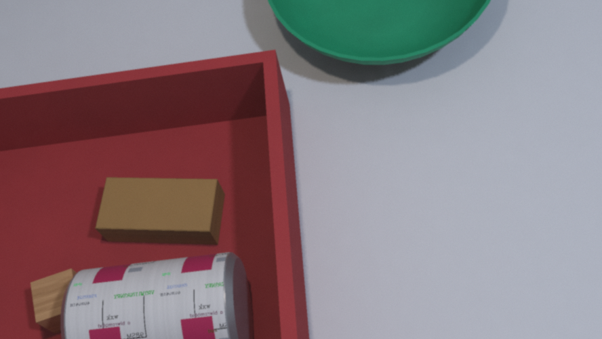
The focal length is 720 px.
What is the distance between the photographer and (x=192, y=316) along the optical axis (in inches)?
17.25

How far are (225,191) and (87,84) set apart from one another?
12.9 cm

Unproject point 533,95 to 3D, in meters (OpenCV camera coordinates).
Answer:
(0.182, -0.057, 0.563)

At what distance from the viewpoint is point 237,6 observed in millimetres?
641

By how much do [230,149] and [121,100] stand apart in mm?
92

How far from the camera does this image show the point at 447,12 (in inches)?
23.53

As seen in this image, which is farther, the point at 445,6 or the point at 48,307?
the point at 445,6

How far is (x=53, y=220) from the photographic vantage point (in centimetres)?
56.3

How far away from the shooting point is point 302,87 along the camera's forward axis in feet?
1.946

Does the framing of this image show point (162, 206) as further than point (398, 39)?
No

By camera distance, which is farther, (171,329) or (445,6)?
(445,6)

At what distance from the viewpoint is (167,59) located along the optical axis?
0.624 meters

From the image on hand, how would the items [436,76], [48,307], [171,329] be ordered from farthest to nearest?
[436,76] → [48,307] → [171,329]

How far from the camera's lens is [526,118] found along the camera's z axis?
554 mm

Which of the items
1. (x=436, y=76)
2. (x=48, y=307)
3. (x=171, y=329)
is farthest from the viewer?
(x=436, y=76)

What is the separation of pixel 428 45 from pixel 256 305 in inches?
9.68

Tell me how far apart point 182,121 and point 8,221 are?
0.517 ft

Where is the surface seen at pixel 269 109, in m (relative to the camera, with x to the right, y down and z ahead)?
(-0.022, -0.042, 0.499)

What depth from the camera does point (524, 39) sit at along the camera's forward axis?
587 millimetres

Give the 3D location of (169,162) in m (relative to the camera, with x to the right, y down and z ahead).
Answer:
(-0.104, -0.006, 0.573)

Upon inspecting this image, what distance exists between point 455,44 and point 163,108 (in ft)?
0.800

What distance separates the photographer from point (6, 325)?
0.528 meters

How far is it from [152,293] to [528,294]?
252 mm
